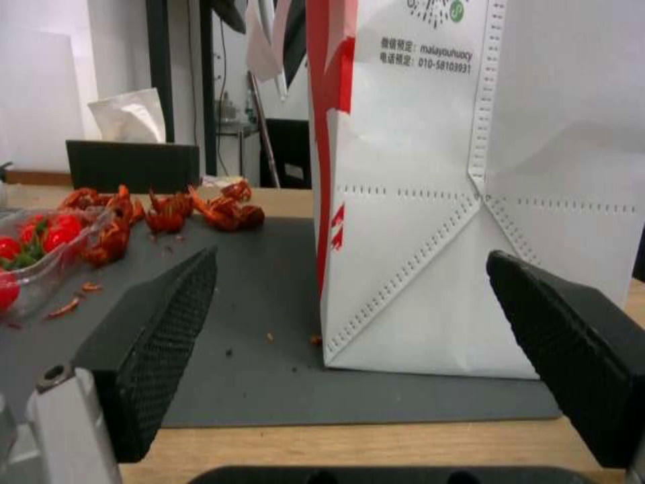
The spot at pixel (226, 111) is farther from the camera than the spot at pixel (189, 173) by 1.29 m.
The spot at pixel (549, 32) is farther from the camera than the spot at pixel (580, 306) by 0.11 m.
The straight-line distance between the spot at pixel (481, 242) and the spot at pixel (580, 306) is 0.14 m.
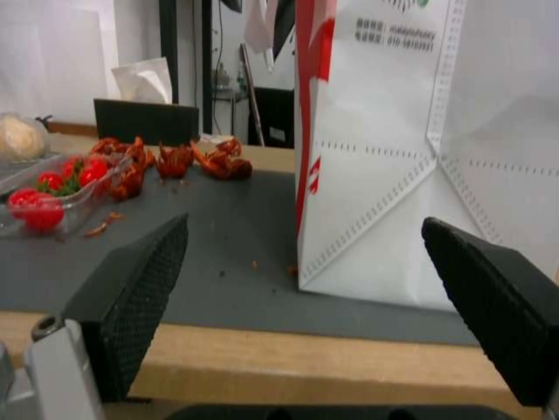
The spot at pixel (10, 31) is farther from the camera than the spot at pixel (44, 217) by 0.45 m.
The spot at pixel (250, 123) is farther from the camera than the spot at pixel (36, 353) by 2.56 m.
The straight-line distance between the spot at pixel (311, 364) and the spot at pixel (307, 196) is 0.09 m.
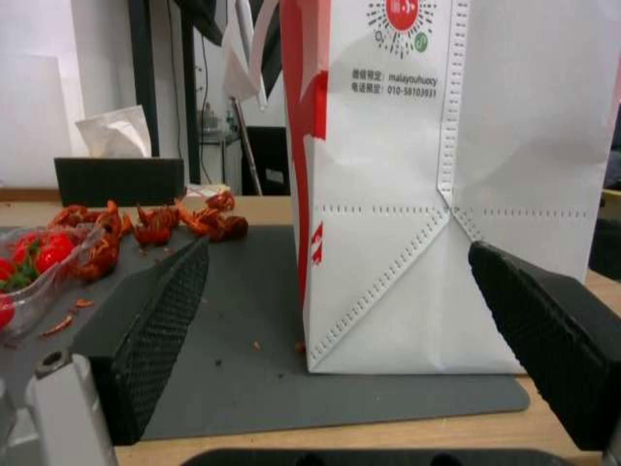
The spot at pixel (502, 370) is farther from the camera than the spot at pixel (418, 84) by 0.04 m.
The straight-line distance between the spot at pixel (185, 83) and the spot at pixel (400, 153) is 1.16 m.
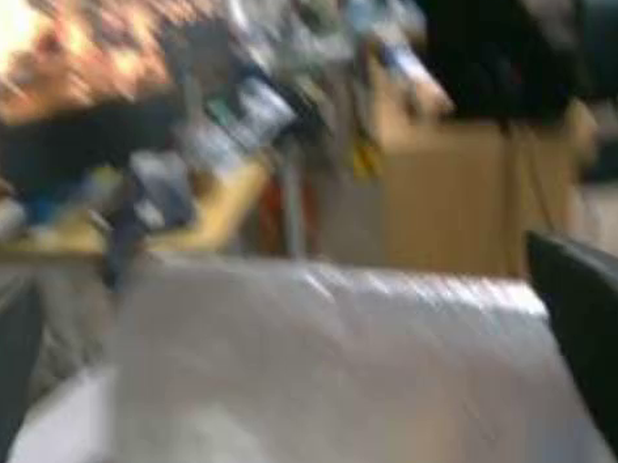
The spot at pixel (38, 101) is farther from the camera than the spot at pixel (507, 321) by 0.96 m.
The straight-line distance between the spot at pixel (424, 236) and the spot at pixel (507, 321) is 1.18 m.
